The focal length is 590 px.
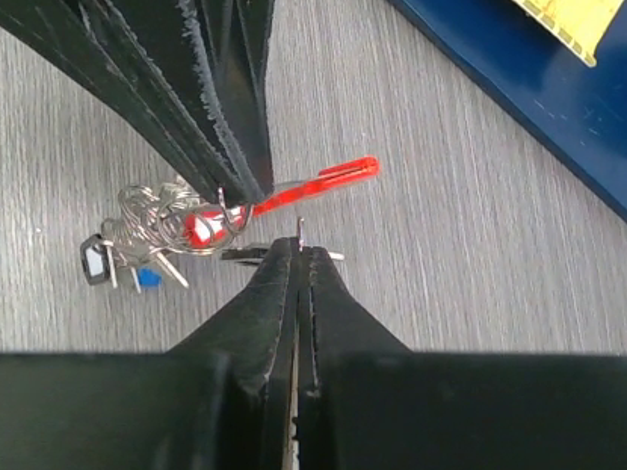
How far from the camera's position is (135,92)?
4.42 inches

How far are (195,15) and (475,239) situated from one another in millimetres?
325

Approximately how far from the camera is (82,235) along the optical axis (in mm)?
310

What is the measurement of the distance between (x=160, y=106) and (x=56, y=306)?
0.222m

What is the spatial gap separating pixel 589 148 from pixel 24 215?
38.0 centimetres

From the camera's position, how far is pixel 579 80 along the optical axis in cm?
43.6

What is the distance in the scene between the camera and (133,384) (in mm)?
34

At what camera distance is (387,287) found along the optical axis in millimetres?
370

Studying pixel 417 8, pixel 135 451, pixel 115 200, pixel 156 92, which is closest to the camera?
pixel 135 451

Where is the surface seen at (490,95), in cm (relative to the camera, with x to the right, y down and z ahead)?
(12.3, -9.7, 40.6)

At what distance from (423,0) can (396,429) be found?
0.403 metres

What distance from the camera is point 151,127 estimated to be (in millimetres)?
121

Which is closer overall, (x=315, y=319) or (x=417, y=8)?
(x=315, y=319)

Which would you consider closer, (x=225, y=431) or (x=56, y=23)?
(x=225, y=431)

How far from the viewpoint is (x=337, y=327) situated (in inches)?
3.63

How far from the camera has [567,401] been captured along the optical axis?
3.4 cm

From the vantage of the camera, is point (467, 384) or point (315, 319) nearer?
point (467, 384)

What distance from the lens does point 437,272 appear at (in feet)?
1.258

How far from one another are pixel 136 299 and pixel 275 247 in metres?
0.198

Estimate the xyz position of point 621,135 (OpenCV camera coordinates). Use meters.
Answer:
(0.235, -0.076, 0.446)

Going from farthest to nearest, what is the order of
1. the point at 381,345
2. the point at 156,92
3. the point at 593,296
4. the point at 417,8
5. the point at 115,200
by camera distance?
the point at 593,296 > the point at 417,8 > the point at 115,200 > the point at 156,92 > the point at 381,345

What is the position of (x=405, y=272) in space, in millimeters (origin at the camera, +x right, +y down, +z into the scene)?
(58, 23, 375)

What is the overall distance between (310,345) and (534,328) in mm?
357
